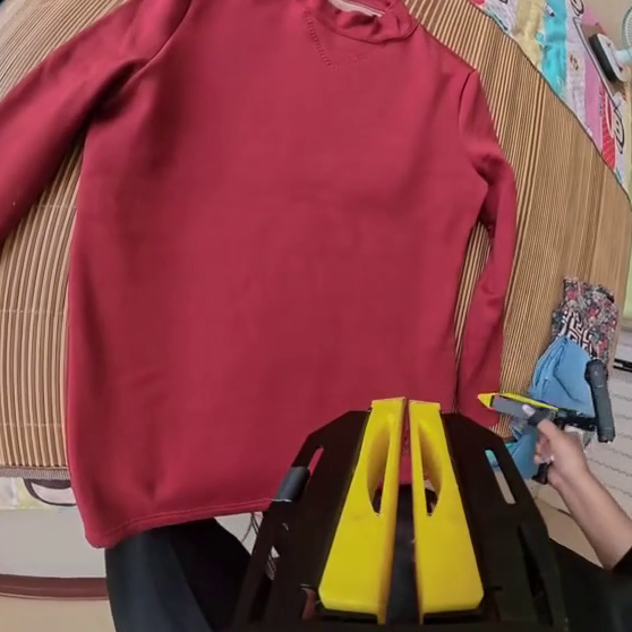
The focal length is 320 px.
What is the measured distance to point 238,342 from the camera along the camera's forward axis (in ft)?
0.977

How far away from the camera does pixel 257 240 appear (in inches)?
12.03

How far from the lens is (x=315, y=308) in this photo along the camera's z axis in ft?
1.082

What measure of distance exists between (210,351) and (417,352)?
9.42 inches

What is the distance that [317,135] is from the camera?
1.049 ft

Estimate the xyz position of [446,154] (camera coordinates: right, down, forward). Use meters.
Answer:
(0.148, -0.216, 0.373)

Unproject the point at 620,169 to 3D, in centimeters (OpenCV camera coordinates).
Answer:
(86.0, -55.5, 66.6)

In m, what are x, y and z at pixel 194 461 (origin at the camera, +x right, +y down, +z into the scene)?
(-0.120, 0.124, 0.272)

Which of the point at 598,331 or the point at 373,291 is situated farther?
the point at 598,331

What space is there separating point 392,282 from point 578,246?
1.798ft

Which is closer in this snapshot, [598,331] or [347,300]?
[347,300]

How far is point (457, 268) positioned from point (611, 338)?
628mm

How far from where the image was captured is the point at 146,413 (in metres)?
0.259

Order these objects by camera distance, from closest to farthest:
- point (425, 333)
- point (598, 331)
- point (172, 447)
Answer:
point (172, 447) < point (425, 333) < point (598, 331)

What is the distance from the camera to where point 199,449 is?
276 mm

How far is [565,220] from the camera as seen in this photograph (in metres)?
0.542

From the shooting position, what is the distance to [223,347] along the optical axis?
0.959ft

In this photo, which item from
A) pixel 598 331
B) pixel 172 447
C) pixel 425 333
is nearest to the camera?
pixel 172 447

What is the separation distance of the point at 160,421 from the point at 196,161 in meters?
0.226

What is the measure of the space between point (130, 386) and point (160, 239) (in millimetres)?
122

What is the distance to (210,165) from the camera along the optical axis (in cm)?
28.4

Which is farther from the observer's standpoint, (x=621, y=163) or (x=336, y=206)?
(x=621, y=163)

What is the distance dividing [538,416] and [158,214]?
534 mm
